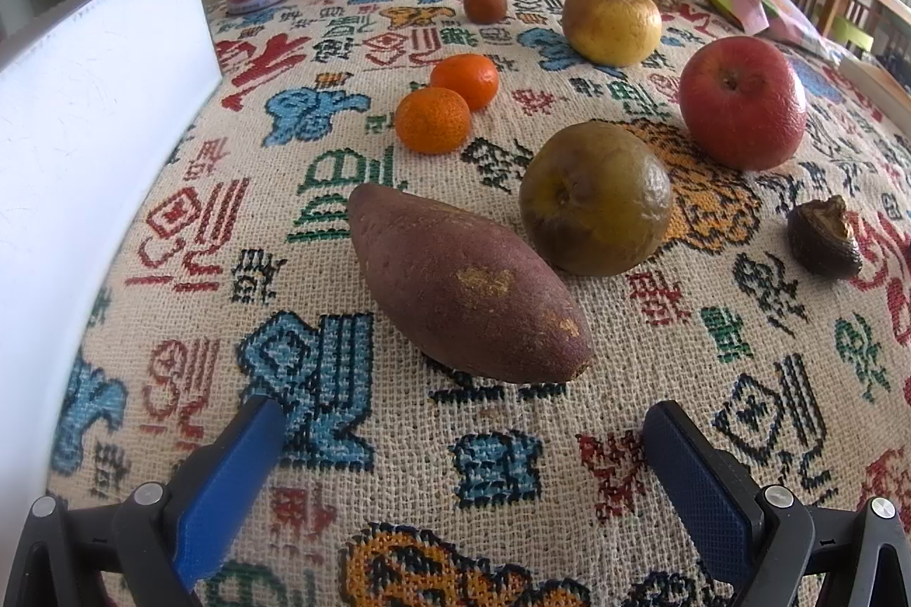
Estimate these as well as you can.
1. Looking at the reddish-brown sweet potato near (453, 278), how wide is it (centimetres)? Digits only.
3.6
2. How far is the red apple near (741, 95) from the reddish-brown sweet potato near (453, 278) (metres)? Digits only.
0.156
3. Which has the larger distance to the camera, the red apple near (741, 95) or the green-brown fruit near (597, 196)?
red apple
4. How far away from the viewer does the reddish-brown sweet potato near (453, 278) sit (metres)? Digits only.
0.097
